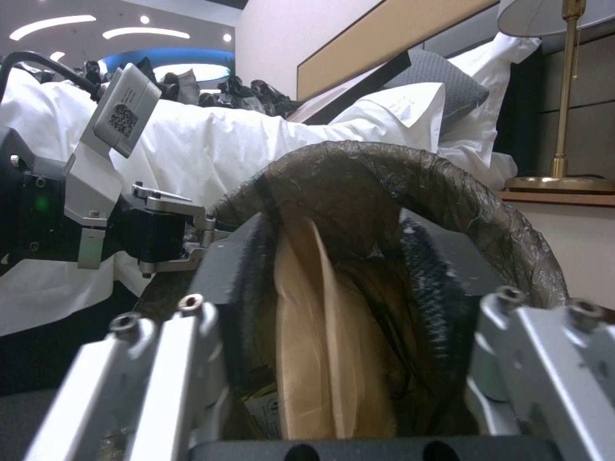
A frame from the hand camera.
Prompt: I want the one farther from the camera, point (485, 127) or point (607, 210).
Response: Point (485, 127)

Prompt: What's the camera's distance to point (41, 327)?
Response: 40 cm

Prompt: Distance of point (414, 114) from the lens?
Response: 64 cm

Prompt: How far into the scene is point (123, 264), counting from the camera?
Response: 45 cm

